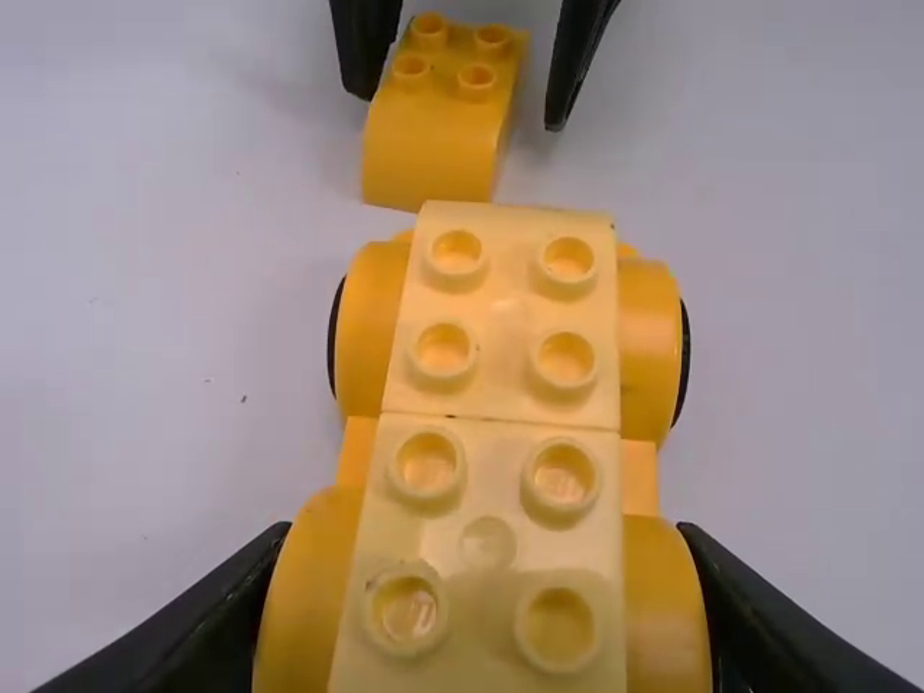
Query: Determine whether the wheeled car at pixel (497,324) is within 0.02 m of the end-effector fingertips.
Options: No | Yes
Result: No
